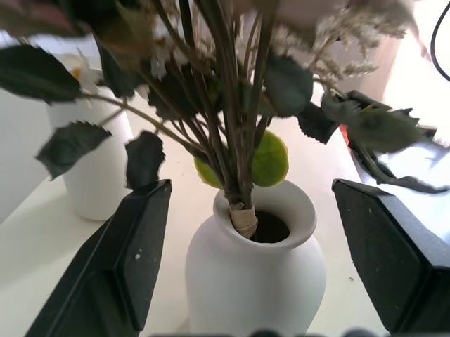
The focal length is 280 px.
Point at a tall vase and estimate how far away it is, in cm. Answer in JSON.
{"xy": [247, 287], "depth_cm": 12.7}
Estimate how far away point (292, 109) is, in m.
0.079
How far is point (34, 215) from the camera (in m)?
0.292
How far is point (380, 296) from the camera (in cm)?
7.4
